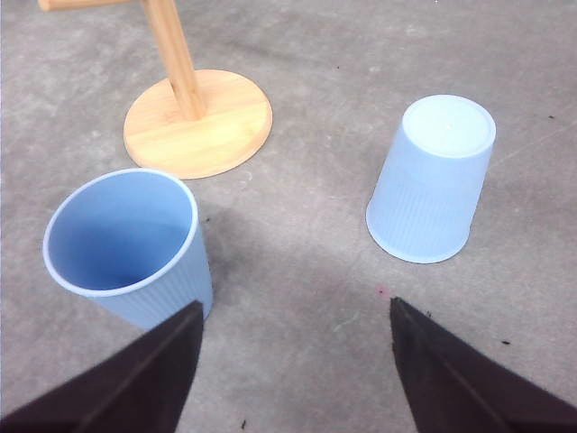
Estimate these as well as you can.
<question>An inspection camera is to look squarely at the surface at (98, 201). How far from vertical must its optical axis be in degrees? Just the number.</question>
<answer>82</answer>
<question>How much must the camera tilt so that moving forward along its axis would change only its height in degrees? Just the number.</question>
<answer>35</answer>
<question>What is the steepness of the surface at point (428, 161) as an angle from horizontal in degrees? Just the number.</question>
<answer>79</answer>
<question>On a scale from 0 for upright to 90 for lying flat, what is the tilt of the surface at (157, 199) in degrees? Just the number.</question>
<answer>11</answer>
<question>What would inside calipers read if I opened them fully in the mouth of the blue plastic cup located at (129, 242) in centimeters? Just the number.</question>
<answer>7.6</answer>
